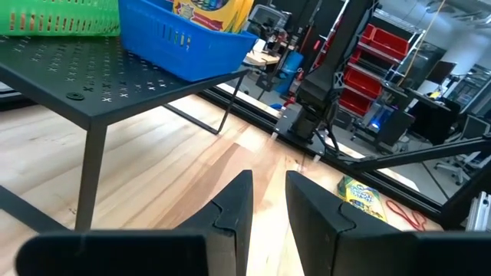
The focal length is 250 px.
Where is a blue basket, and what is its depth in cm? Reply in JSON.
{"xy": [200, 53], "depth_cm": 23.5}
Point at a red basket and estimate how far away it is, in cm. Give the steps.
Location: (387, 42)
Edges: (373, 37), (406, 52)
Size in pixels = sqrt((406 - 373)^2 + (52 - 37)^2) = 36 px
Actual size ≈ 50.5 cm
Depth = focal length * actual size / size in pixels = 250 * 50.5 / 36 = 350.7 cm
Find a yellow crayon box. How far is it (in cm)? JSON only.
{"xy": [357, 194], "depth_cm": 44.9}
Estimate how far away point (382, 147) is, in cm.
352.2
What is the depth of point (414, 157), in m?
0.50
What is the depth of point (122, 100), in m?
0.18
